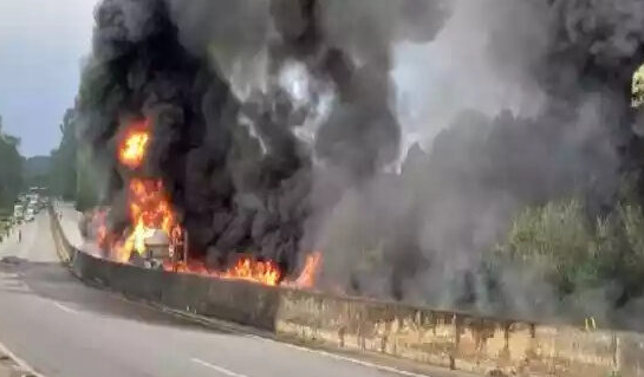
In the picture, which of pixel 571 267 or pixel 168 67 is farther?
pixel 168 67

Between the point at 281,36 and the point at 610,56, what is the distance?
64.3 feet

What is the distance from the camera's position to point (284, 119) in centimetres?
4232

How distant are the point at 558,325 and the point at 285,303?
918cm

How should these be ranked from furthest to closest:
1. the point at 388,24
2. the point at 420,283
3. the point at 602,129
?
the point at 388,24
the point at 420,283
the point at 602,129

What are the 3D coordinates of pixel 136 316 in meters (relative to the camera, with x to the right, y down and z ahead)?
(-4.33, 2.98, 25.88)

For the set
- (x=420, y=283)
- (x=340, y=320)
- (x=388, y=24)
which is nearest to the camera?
(x=340, y=320)

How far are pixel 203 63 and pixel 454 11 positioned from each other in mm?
12636

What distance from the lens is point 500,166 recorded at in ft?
91.7

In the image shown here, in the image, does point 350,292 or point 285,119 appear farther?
point 285,119

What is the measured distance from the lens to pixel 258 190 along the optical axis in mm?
42796

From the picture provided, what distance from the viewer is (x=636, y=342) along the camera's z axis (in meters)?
12.2

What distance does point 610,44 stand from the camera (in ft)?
72.8

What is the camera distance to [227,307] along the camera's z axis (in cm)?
2512

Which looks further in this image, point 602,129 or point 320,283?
point 320,283

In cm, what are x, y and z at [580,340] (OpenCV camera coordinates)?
(312, 184, 1316)

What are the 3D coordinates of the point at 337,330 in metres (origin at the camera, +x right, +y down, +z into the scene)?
(0.28, 2.54, 19.69)

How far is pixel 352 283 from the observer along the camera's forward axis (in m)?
34.0

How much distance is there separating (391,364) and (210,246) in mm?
27983

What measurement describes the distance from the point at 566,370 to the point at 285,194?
29.0 meters

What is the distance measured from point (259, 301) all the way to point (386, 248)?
33.9ft

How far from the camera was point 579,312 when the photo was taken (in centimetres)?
2106

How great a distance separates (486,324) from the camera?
15227 mm
